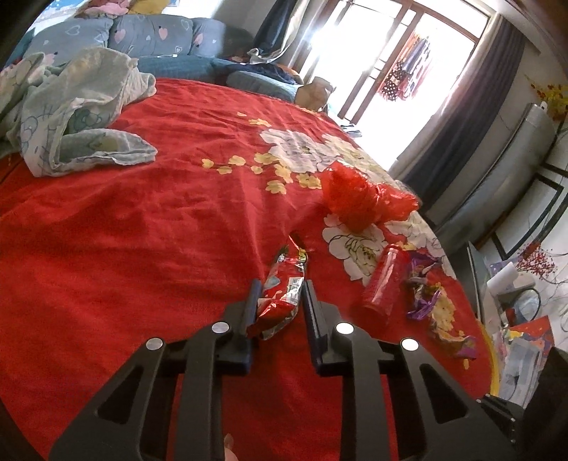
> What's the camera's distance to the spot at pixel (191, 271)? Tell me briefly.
Its depth is about 12.3 cm.
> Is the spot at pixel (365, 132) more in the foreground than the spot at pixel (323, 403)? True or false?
False
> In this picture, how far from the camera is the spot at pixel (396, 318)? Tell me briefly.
Maybe 16.8 cm.
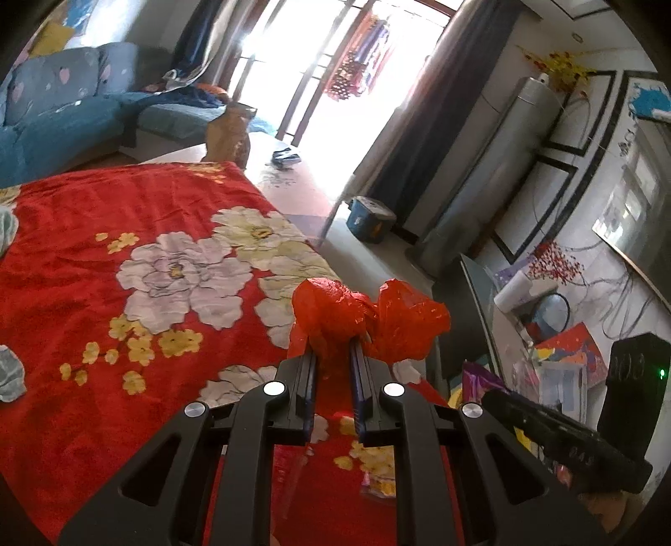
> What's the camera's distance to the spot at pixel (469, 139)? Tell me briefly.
Its depth is about 158.5 cm.
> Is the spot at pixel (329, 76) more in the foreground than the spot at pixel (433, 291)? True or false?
False
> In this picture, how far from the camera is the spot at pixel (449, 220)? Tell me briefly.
Maybe 172.5 cm.
